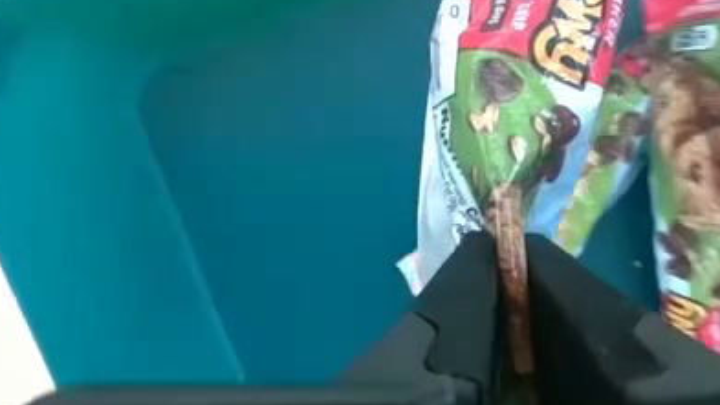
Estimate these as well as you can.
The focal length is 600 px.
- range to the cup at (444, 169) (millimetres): Not in this picture
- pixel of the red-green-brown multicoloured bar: (532, 44)
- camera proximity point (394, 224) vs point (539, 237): point (539, 237)
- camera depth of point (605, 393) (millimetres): 61
